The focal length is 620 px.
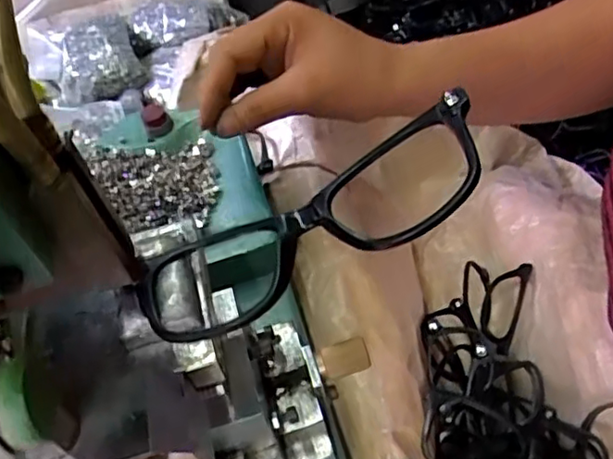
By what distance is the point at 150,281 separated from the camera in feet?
0.766

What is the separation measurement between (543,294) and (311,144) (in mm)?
215

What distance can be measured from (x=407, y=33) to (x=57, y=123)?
513mm

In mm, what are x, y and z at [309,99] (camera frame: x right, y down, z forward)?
(2, -78, 369)

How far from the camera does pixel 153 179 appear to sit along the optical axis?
443 mm

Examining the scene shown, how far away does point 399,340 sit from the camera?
1.336ft

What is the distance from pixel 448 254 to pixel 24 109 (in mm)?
452

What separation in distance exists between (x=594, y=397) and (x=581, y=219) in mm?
150

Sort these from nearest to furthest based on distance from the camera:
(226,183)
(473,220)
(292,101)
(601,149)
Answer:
(292,101) < (226,183) < (473,220) < (601,149)

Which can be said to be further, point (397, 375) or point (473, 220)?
point (473, 220)

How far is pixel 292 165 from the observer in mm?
507

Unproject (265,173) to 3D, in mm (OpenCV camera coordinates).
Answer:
(-34, -47, 515)

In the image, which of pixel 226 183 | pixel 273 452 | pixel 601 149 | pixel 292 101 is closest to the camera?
pixel 273 452

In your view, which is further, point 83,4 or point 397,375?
point 83,4

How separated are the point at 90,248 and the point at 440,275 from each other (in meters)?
0.418

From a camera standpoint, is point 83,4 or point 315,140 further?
point 83,4

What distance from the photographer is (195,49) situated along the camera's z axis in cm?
57.2

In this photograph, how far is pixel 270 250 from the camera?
1.276 ft

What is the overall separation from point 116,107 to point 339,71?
0.271 m

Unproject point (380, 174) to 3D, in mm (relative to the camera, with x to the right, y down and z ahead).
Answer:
(71, -53, 598)

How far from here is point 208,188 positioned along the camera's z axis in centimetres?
43.6

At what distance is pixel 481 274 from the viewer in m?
0.538

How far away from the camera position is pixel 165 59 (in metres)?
0.610
